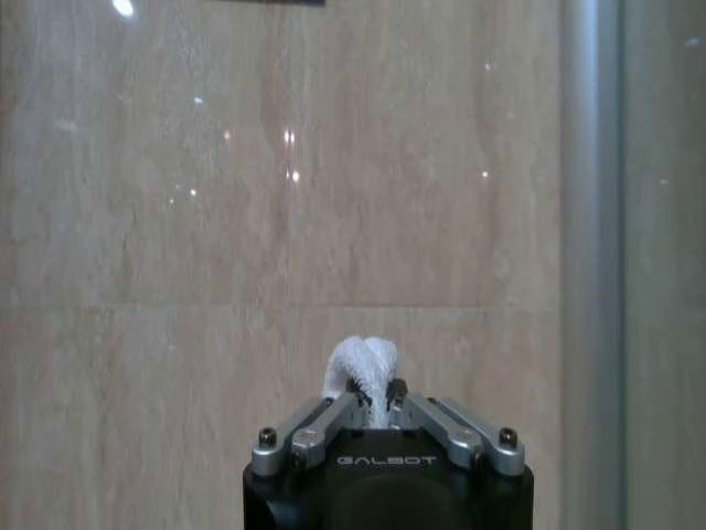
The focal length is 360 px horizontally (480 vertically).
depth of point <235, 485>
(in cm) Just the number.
29.9
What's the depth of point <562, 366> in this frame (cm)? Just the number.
31.3
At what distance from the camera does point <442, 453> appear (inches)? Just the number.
5.2
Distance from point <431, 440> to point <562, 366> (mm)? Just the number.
231
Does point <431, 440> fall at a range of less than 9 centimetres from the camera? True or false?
False.
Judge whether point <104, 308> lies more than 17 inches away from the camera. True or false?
False.
